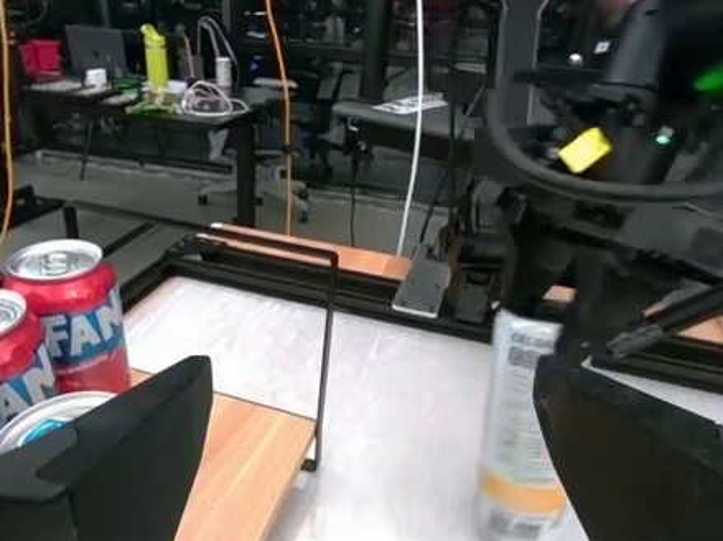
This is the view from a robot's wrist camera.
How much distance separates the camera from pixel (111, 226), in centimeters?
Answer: 253.4
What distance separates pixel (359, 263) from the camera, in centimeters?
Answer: 68.7
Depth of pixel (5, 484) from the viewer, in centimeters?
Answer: 5.4
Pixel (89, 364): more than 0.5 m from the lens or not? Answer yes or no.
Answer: no
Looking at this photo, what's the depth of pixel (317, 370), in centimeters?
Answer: 49.3
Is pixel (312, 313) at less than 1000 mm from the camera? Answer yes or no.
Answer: yes
